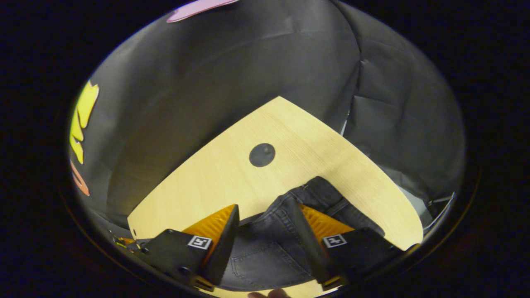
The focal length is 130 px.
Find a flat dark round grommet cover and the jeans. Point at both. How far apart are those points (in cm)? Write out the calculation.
Flat dark round grommet cover: pixel (262, 155), depth: about 26.0 cm
Jeans: pixel (269, 252), depth: about 13.2 cm
Difference in the image plane: about 15.0 cm
Depth difference = 26.0 - 13.2 = 12.8 cm
Straight-line distance = sqrt(difference in the image plane^2 + depth difference^2) = sqrt(15.0^2 + 12.8^2) = 19.7 cm
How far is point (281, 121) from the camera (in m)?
0.297
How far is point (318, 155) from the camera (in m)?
0.214
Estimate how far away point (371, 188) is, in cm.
14.6
